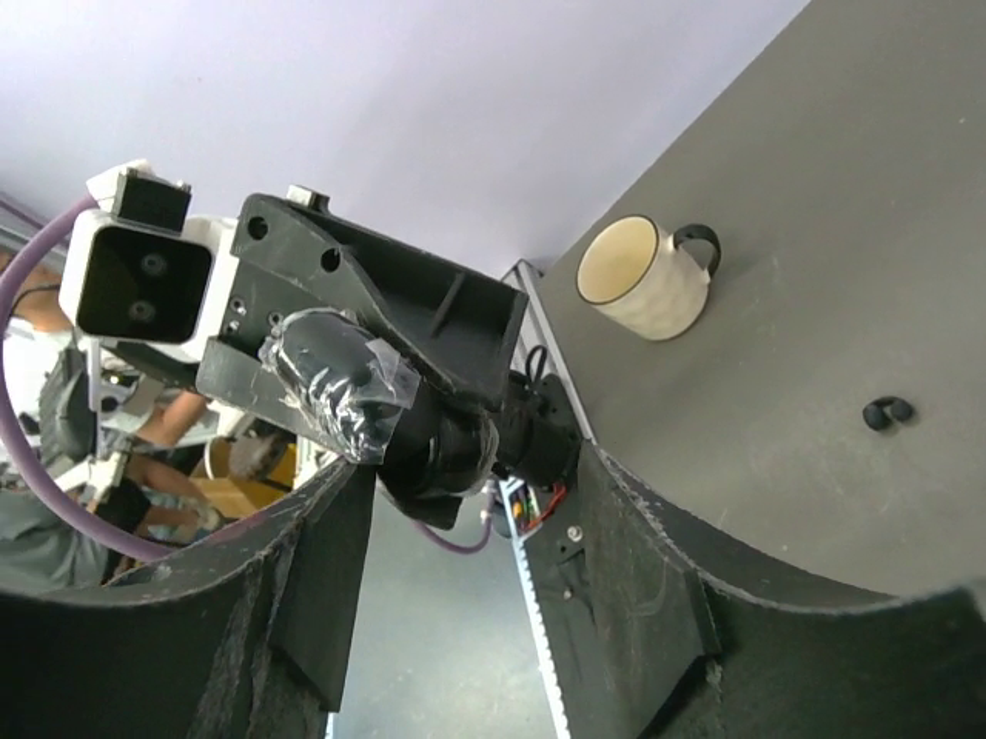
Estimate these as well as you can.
**Question:** Teleop check — nudging the hand 3.4 inches forward, would it still be short of the small black rounded earbud @ x=888, y=408? Answer yes or no.
**Answer:** Yes

**Question:** How much left-right adjustment before the fingers are lined up with the small black rounded earbud @ x=888, y=408? Tell me briefly.
**Answer:** Best guess: 10.2 inches right.

